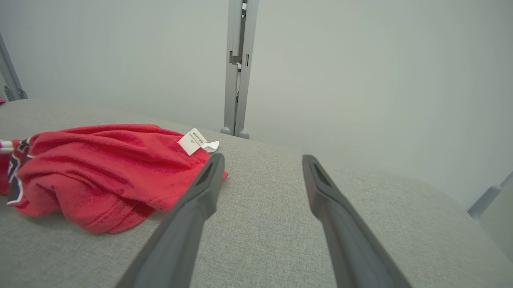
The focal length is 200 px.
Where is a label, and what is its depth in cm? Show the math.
Location: (193, 139)
Endpoints: (185, 133), (198, 148)
Size in pixels = sqrt((198 - 185)^2 + (148 - 133)^2) = 20 px
Physical size ≈ 2.6 cm
Depth = focal length * physical size / size in pixels = 200 * 2.6 / 20 = 26.0 cm
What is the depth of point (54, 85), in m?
0.807
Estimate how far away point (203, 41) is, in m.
0.612
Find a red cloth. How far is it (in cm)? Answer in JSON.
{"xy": [106, 172], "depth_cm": 19.9}
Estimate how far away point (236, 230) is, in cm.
22.4
